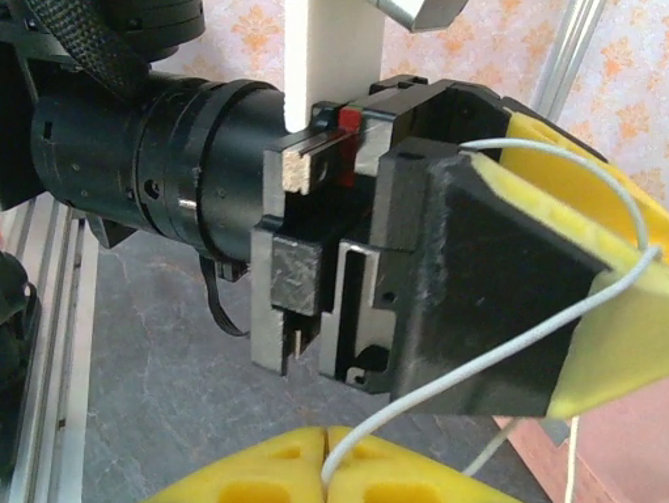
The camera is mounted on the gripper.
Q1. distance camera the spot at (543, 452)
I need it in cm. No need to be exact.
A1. 41 cm.

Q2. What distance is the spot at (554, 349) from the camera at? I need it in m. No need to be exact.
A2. 0.10 m.

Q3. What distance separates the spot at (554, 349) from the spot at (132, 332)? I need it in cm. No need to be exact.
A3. 49 cm.

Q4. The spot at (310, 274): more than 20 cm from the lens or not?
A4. Nope.

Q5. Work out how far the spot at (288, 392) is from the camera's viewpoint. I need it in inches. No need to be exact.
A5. 19 in.

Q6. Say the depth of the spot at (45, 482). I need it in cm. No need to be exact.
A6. 39 cm.

